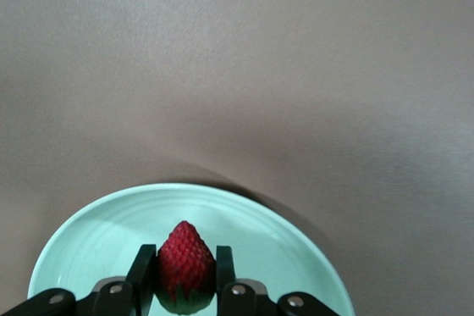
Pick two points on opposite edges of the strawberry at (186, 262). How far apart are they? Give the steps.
Actual size ≈ 4.1 cm
Endpoints: (183, 315), (189, 222)
Apparent size = √((189 − 183)² + (315 − 222)²) = 93 px
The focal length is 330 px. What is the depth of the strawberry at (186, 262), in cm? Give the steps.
Distance from the camera = focal length × actual size / apparent size = 330 × 4.1 / 93 = 14.5 cm
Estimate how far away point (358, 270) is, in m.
0.200
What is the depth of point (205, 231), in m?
0.201
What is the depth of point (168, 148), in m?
0.198
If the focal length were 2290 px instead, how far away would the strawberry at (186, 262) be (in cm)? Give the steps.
Distance from the camera = focal length × actual size / apparent size = 2290 × 4.1 / 93 = 101.0 cm
